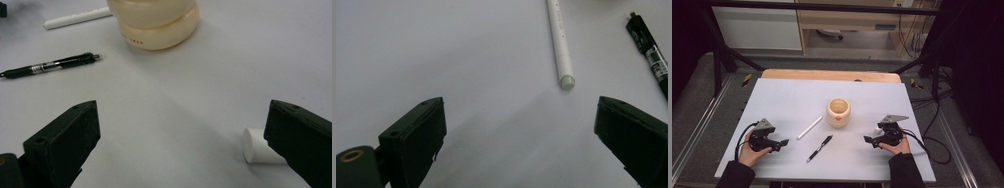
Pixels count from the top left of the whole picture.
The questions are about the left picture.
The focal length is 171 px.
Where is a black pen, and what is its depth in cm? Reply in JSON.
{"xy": [51, 66], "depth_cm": 21.8}
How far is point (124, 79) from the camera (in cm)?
19.4
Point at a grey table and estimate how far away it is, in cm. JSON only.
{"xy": [188, 102], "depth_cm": 16.5}
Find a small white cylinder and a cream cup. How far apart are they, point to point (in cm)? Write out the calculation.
Small white cylinder: at (260, 150), depth ≈ 11.3 cm
Cream cup: at (157, 21), depth ≈ 16.8 cm
Difference across the image ≈ 13.1 cm
Depth difference = 16.8 - 11.3 = 5.5 cm
Total distance = √(difference across the image² + depth difference²) = √(13.1² + 5.5²) = 14.2 cm
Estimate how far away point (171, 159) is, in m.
0.140
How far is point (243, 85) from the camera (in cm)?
16.4
